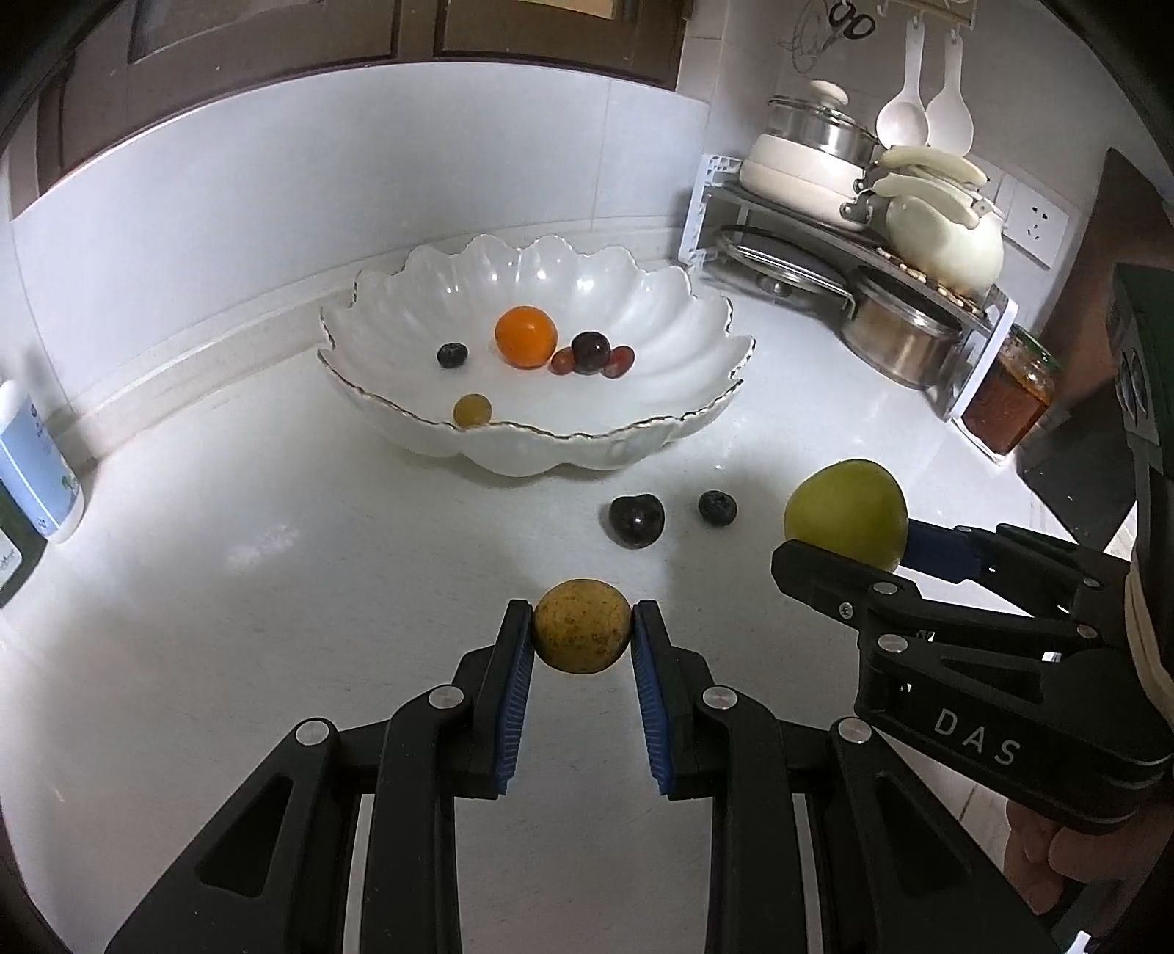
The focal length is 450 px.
Q: If the camera may only move in a straight line, which of the dark plum or the small yellow-brown fruit near (x=580, y=636) is the longer trip to bump?
A: the dark plum
Q: If the image's left-right axis were kept as is, which side of the orange fruit near (x=524, y=337) would the blueberry be on: left or right?
A: right
Q: Assuming identical actual sizes, which would cover more pixels: the small yellow-brown fruit near (x=580, y=636) or the dark plum?
A: the small yellow-brown fruit
Q: A person stands across from the camera looking straight at it. To that person, is the blueberry on the right or left side of the orange fruit near (x=524, y=337)?
A: left
